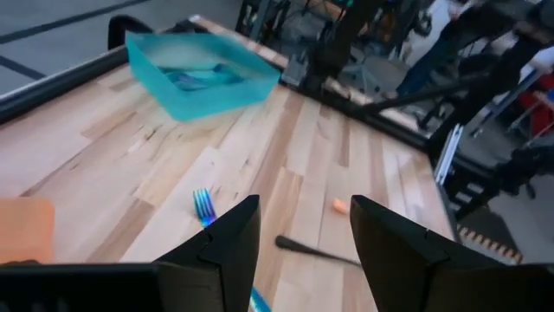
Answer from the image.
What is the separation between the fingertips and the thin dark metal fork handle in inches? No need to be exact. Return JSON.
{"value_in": 12}
